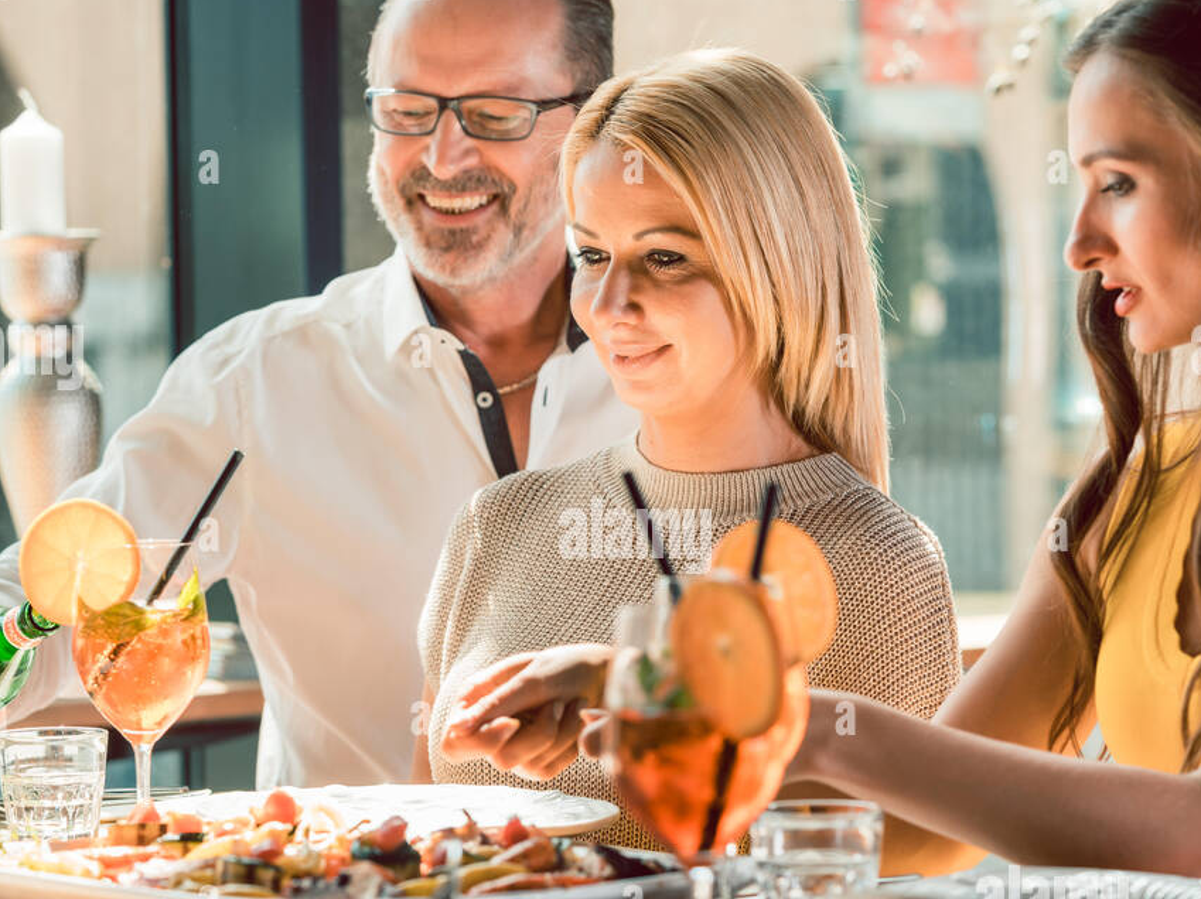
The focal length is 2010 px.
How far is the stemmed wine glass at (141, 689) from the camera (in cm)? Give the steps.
Opposite edges: (174, 542), (141, 804)
True span ≈ 23.6 cm
Span in the image = √((174 − 141)² + (804 − 542)²) = 264 px
Distance from the camera = focal length × true span ÷ span in the image = 2010 × 23.6 ÷ 264 = 179.7 cm
